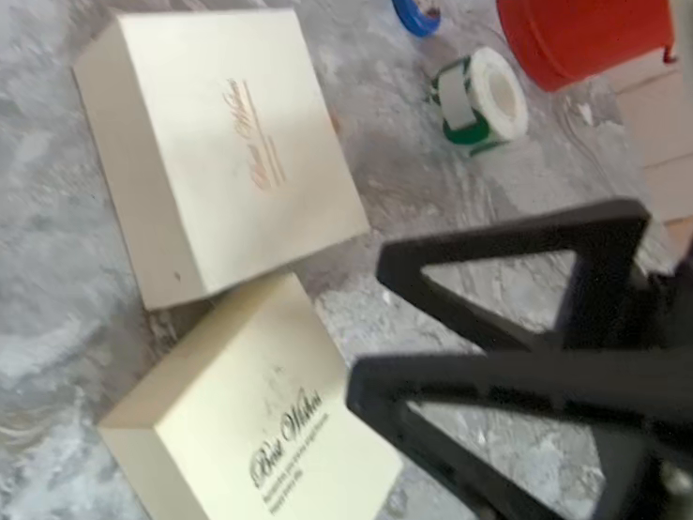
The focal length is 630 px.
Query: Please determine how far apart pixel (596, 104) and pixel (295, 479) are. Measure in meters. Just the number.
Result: 0.451
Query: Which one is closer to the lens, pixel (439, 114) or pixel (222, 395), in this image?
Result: pixel (222, 395)
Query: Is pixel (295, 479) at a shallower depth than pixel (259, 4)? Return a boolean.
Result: True
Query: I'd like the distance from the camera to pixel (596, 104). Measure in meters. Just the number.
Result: 0.572
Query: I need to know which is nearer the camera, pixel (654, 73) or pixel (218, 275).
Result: pixel (218, 275)
